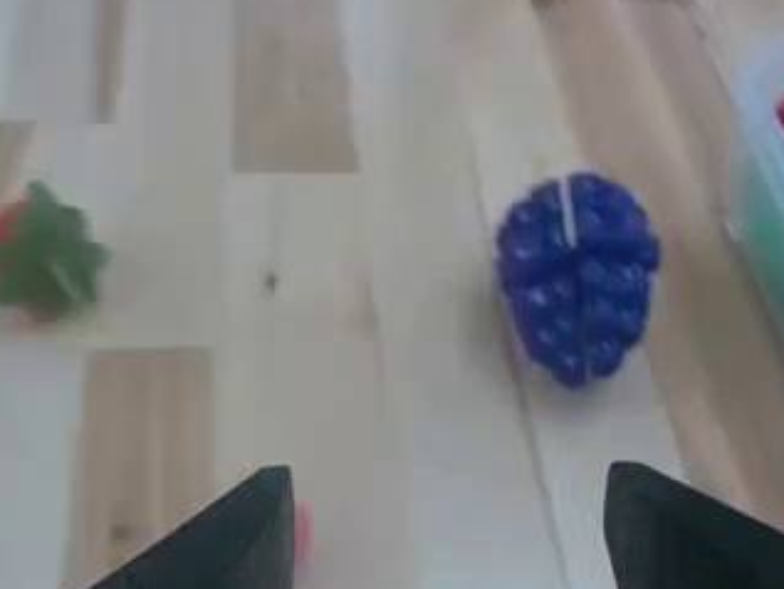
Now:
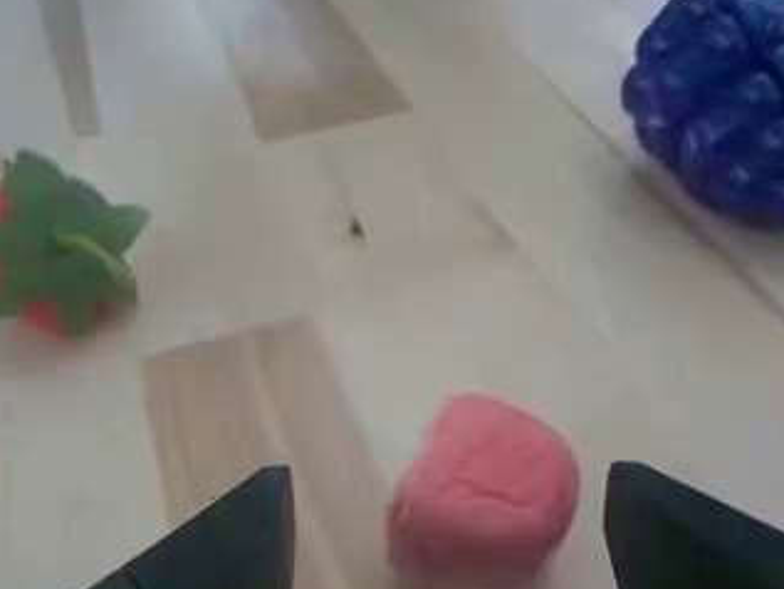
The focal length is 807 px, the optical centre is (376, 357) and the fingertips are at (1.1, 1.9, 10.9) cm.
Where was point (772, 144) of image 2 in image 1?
[565, 328]
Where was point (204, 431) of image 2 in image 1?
[114, 434]
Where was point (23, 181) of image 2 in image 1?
[26, 212]
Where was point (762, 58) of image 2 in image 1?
[575, 265]
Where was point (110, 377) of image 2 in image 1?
[64, 361]
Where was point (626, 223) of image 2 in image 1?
[467, 336]
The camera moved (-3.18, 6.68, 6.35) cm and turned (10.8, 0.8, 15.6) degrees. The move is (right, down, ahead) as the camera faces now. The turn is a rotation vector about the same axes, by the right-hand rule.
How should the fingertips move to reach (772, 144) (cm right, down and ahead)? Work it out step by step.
Same point in image 1: (565, 328)
Lens distortion: small
Corrected for the turn = (565, 328) rotated by (-10.8, -0.8, -15.6) degrees = (560, 430)
Parallax in y = 430 − 144 = 286 px
Pixels from centre = 430 − 357 = 73 px
Depth = (focal length × move down − pixels from centre × move ahead) ÷ parallax = (807 × 6.68 − 73 × 6.35) ÷ 286 = (5390.76 − 463.55) ÷ 286 = 4927.21 ÷ 286 = 17.2 cm
Right of the camera = (x − centre x) × depth ÷ focal length = (772 − 376) × 17.2 ÷ 807 = 8.4 cm
Down from the camera = (y − centre y) × depth ÷ focal length = (144 − 357) × 17.2 ÷ 807 = -4.5 cm
Offset = (right, down, depth) − fingertips = (8.4, -4.5, 17.2) − (1.1, 1.9, 10.9) = (7.3, -6.4, 6.3) cm
Between the fingers? no
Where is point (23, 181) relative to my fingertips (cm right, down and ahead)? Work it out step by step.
Same point in image 1: (26, 212)
Lens distortion: small
Corrected for the turn = (26, 212) rotated by (-10.8, -0.8, -15.6) degrees = (9, 464)
Parallax in y = 464 − 181 = 283 px
Pixels from centre = 464 − 357 = 107 px
Depth = (focal length × move down − pixels from centre × move ahead) ÷ parallax = (807 × 6.68 − 107 × 6.35) ÷ 283 = (5390.76 − 679.45) ÷ 283 = 4711.31 ÷ 283 = 16.6 cm
Right of the camera = (x − centre x) × depth ÷ focal length = (23 − 376) × 16.6 ÷ 807 = -7.3 cm
Down from the camera = (y − centre y) × depth ÷ focal length = (181 − 357) × 16.6 ÷ 807 = -3.6 cm
Offset = (right, down, depth) − fingertips = (-7.3, -3.6, 16.6) − (1.1, 1.9, 10.9) = (-8.4, -5.5, 5.7) cm
Between the fingers? no
